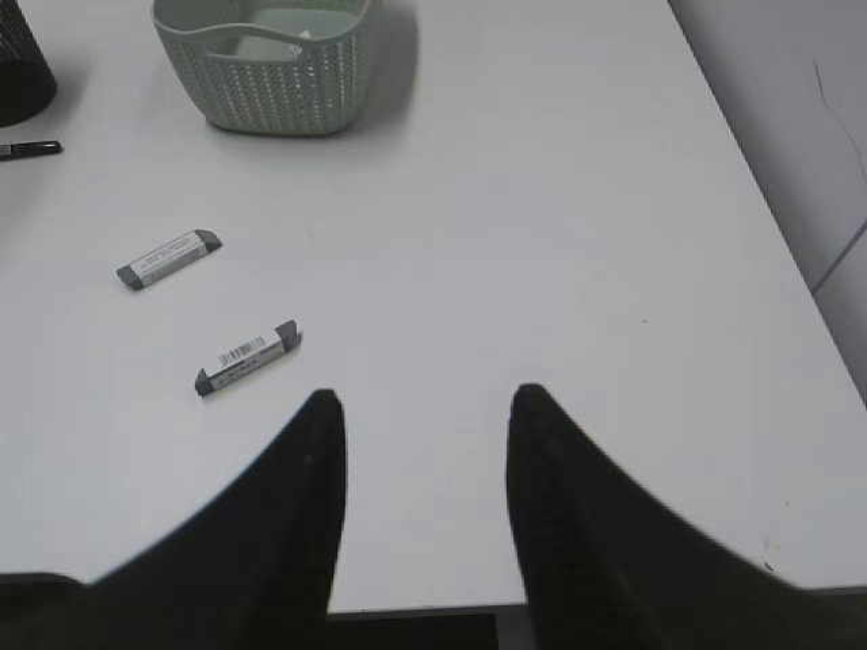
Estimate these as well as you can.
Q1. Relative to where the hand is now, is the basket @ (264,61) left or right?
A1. left

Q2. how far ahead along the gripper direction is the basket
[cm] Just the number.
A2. 37.0

